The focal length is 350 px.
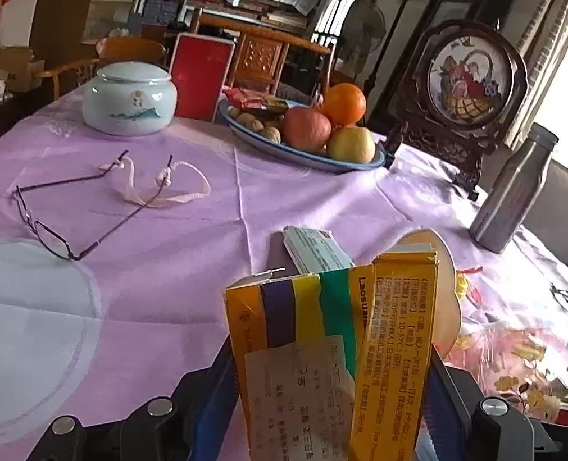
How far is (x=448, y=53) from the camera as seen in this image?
55.0cm

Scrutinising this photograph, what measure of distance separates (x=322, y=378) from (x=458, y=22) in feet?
2.26

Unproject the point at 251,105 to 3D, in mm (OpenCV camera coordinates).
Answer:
(-56, -200, 529)

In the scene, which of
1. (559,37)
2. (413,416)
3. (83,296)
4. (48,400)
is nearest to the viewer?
(413,416)

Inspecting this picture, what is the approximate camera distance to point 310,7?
4.03 m

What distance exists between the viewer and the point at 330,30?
11.542 ft

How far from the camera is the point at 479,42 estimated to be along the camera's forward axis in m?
0.53

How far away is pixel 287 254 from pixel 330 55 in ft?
3.82

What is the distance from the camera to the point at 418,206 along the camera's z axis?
0.52 meters

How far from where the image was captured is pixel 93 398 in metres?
0.14

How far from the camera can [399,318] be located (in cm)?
9.8

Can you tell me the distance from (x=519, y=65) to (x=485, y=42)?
9.2 centimetres

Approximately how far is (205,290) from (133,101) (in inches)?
11.31

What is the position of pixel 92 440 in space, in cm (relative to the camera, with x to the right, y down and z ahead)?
(-5.1, 5.2, 6.7)

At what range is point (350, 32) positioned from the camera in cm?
293.3

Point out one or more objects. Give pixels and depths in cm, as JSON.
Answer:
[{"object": "white jar", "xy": [128, 99], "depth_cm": 38.4}, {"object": "orange medicine box", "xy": [327, 387], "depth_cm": 10.4}, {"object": "metal bottle", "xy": [512, 190], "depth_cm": 43.1}, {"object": "purple tablecloth", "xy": [103, 241], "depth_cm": 24.8}, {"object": "decorative plate stand", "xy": [467, 83], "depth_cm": 57.9}, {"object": "fruit plate", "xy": [305, 128], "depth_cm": 52.2}]

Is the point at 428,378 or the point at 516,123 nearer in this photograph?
the point at 428,378

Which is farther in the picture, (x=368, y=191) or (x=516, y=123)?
(x=516, y=123)
